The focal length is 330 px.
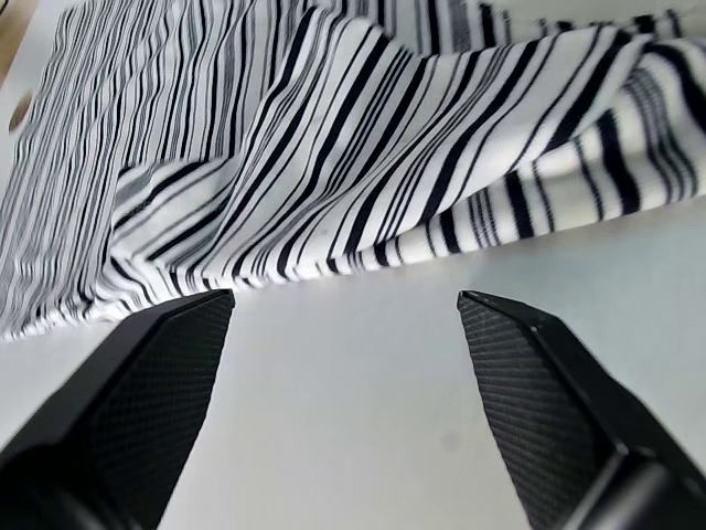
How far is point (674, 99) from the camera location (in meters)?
0.092

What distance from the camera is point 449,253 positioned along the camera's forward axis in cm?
12.1

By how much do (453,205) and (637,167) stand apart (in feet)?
0.171

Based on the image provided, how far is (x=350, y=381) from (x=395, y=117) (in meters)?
0.112

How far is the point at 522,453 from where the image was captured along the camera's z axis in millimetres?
70

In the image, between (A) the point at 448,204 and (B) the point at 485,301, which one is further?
(A) the point at 448,204

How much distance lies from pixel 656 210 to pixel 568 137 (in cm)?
3.5

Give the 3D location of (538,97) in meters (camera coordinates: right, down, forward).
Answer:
(0.059, -0.060, 0.108)

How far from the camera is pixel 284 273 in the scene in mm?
153

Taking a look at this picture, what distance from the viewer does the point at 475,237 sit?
115 millimetres

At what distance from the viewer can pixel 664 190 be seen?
0.096 metres

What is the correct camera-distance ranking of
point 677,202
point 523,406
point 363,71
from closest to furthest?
point 523,406, point 677,202, point 363,71

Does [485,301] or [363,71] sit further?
[363,71]

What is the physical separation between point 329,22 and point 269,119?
5.2cm

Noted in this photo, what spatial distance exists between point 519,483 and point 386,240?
8.6 cm

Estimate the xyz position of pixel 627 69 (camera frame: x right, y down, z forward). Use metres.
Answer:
(0.079, -0.063, 0.097)

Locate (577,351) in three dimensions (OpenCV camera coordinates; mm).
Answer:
(40, 12, 60)

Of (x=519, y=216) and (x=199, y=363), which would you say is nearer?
(x=199, y=363)

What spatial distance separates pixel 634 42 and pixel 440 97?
0.196 ft

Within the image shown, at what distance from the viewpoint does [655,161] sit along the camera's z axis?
0.314ft

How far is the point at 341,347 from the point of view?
5.69 inches

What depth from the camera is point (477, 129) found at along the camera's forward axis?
0.381 ft

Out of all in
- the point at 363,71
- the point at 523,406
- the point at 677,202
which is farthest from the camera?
the point at 363,71
